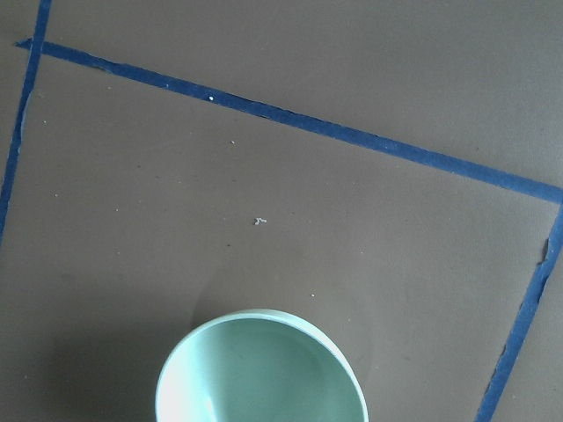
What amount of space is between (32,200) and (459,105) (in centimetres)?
32.9

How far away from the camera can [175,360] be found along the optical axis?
0.861ft

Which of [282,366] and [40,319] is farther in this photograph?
[40,319]

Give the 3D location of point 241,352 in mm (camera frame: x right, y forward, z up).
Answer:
(-30, 296, -104)

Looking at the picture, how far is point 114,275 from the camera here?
0.32 m

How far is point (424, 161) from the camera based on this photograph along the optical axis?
0.27 metres

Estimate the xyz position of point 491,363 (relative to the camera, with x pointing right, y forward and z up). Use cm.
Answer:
(14.3, 27.9, -10.6)

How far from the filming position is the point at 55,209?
32.5 centimetres

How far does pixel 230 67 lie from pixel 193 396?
23.5 centimetres

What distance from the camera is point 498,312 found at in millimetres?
275

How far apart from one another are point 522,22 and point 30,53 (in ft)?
1.16

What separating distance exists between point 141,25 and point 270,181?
0.15 m

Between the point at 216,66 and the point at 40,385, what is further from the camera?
the point at 40,385

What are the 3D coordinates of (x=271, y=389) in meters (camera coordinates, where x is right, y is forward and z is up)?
(-0.008, 0.300, -0.133)

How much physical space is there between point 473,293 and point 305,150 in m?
0.15

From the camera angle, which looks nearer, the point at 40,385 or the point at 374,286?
the point at 374,286

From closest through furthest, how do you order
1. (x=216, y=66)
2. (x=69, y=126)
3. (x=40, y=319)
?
(x=216, y=66)
(x=69, y=126)
(x=40, y=319)

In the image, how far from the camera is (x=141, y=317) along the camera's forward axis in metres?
0.32

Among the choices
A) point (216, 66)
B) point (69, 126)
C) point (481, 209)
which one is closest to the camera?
point (481, 209)

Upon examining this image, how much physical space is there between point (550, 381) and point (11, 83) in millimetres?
454

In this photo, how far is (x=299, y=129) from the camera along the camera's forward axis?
0.29m

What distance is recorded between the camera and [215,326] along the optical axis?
0.26m

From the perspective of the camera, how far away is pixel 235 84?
0.29 meters
